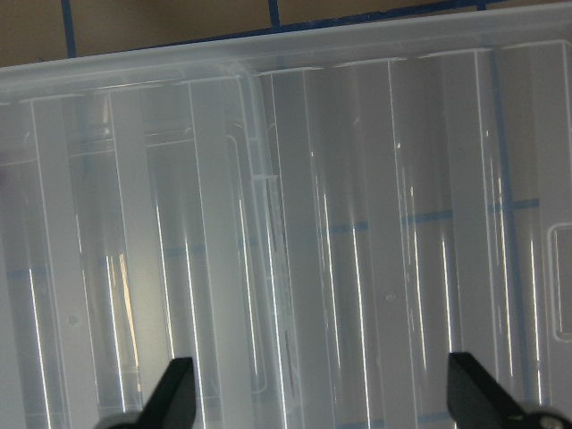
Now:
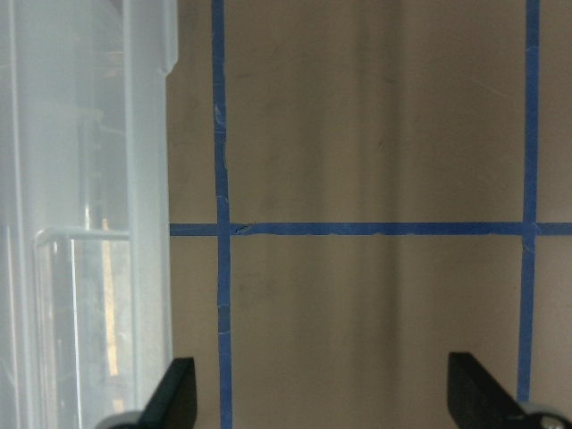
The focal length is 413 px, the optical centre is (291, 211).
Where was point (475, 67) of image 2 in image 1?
[457, 106]
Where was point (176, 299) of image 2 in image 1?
[279, 286]
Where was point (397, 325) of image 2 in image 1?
[430, 282]
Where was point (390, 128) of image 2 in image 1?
[408, 152]
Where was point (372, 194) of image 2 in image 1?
[402, 197]
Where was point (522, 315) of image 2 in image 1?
[511, 264]
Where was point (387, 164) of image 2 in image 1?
[409, 176]
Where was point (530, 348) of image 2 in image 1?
[520, 285]
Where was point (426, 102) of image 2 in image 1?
[429, 132]
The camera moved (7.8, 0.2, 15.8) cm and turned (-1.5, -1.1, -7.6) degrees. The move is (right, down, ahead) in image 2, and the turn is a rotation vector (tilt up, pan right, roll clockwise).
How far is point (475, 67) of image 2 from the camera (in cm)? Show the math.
Match in image 1: (457, 106)
Lens distortion: small
With the camera's turn undone = (457, 106) rotated by (1.5, 1.1, 7.6) degrees = (481, 117)
Parallax in y = 117 - 67 = 50 px
Pixels from centre = 117 - 211 = -94 px
Depth = (focal length * move down - pixels from centre * move ahead) / parallax = (413 * 0.2 - (-94) * 15.8) / 50 = (82.6 - (-1485.2)) / 50 = 1567.8 / 50 = 31.4 cm
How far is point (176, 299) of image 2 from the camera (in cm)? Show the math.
Match in image 1: (279, 286)
Lens distortion: small
With the camera's turn undone = (279, 286) rotated by (1.5, 1.1, 7.6) degrees = (278, 273)
Parallax in x = 278 - 176 = 102 px
Pixels from centre = 278 - 291 = -13 px
Depth = (focal length * move right - pixels from centre * move ahead) / parallax = (413 * 7.8 - (-13) * 15.8) / 102 = (3221.4 - (-205.4)) / 102 = 3426.8 / 102 = 33.6 cm
